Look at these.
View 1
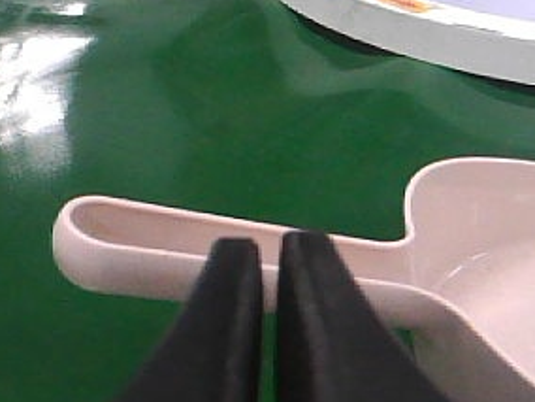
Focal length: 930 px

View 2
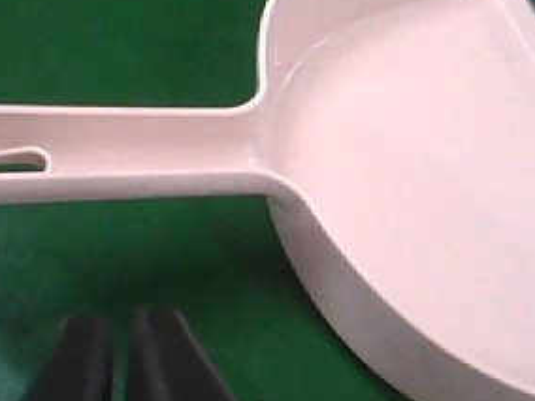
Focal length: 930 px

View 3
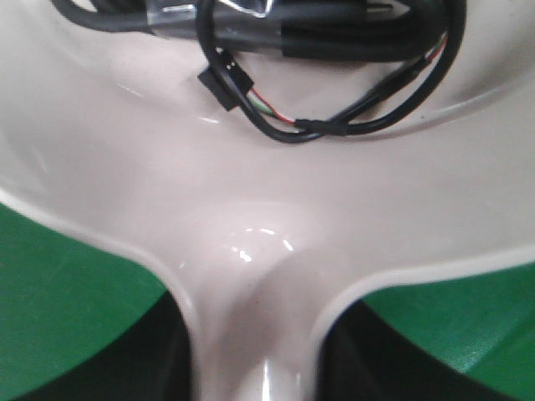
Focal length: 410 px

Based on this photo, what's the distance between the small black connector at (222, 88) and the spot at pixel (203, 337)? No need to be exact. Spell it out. Seven centimetres.
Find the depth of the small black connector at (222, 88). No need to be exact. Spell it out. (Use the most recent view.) Twelve centimetres.
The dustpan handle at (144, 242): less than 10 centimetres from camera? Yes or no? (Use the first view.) No.
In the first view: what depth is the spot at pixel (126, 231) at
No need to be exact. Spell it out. Twenty-nine centimetres.
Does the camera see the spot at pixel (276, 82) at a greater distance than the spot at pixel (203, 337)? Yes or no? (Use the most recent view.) Yes.
